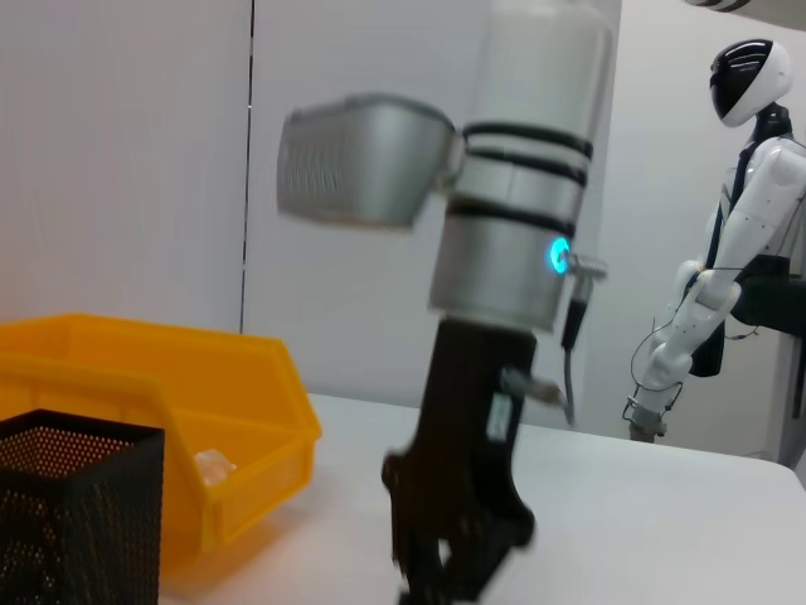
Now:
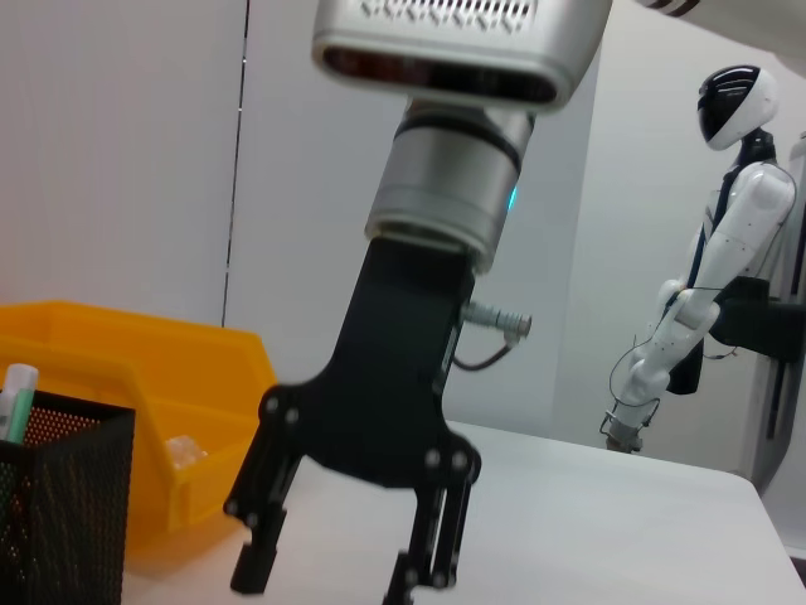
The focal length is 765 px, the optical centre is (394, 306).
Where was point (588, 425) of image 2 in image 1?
[609, 410]
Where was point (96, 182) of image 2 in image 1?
[108, 189]
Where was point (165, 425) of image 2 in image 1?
[192, 438]
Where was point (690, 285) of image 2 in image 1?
[710, 265]
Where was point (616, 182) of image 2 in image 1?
[629, 163]
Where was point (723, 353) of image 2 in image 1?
[744, 333]
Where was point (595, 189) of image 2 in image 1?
[607, 172]
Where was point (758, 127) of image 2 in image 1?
[773, 102]
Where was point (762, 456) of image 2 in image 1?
[788, 437]
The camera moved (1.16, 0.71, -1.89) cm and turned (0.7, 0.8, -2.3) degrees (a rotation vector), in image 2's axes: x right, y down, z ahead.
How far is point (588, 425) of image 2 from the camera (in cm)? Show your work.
Match in image 1: (609, 410)
Lens distortion: small
Corrected for the turn = (609, 410) rotated by (-0.7, -0.8, 2.3) degrees = (593, 427)
Disparity in x = 593 - 588 = 5 px, too small to triangulate
Depth ~ 251.2 cm
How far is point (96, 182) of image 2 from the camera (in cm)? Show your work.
Match in image 1: (108, 189)
Lens distortion: small
Corrected for the turn = (108, 189) rotated by (-0.7, -0.8, 2.3) degrees = (101, 186)
Disparity in x = 101 - 96 = 5 px, too small to triangulate
Depth ~ 68.6 cm
